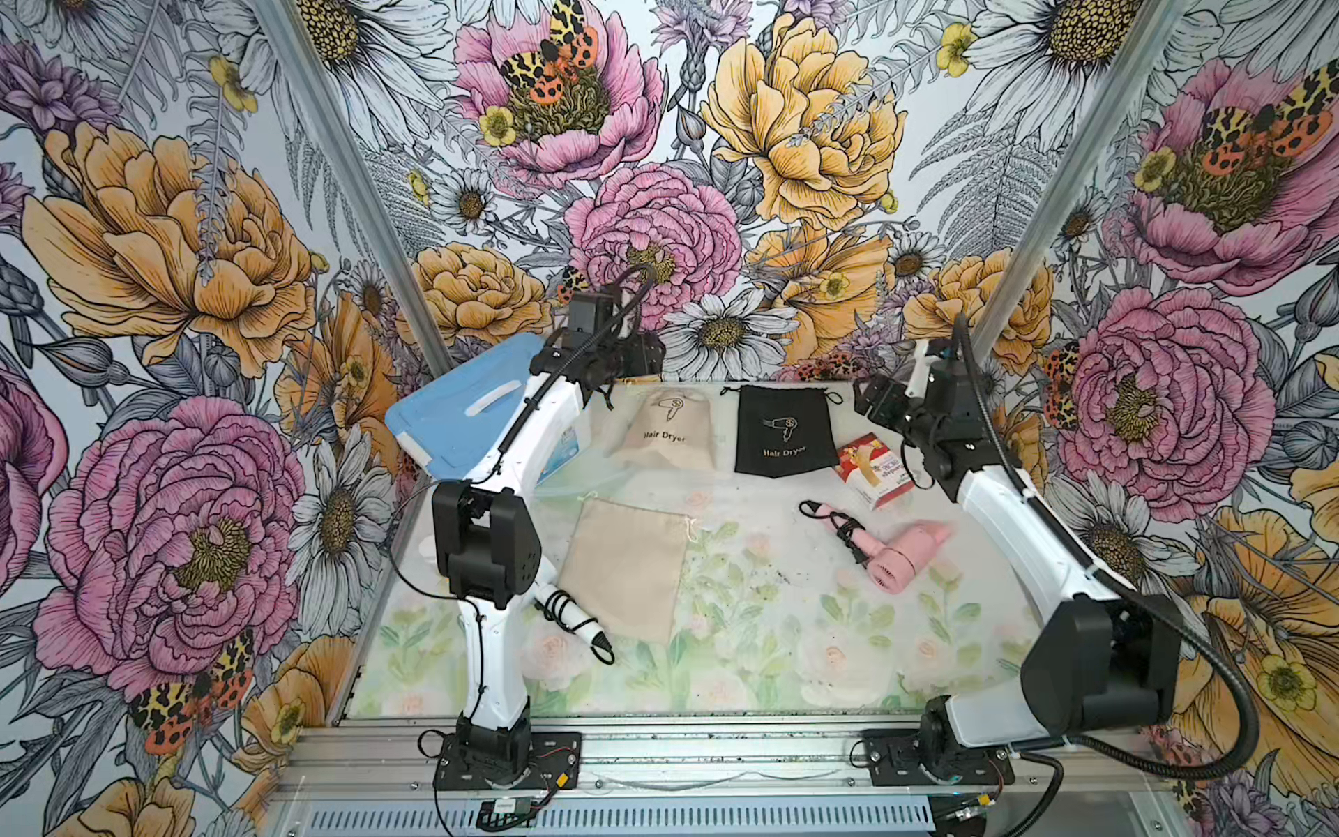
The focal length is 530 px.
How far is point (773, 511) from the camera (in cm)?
102.2
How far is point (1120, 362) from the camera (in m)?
0.82
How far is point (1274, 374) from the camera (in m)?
0.61
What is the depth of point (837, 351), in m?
1.22
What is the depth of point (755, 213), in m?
0.97
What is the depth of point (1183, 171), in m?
0.71
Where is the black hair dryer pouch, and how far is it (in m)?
(785, 428), 1.156 m
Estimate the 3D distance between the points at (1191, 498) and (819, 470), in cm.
53.9
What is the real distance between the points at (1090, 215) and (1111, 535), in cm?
52.2
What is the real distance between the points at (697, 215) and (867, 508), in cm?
64.1
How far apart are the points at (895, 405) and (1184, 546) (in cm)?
42.2
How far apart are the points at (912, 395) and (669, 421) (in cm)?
48.9
